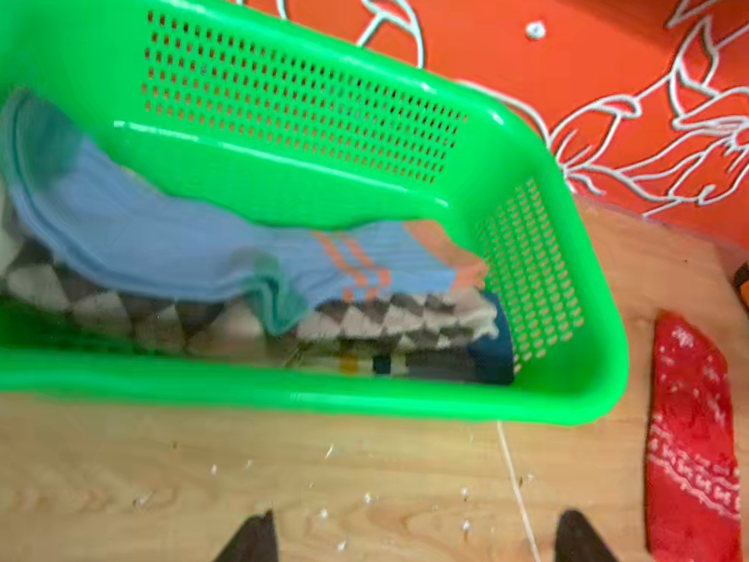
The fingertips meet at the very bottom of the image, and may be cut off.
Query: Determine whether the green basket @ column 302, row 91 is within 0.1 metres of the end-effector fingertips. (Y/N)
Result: N
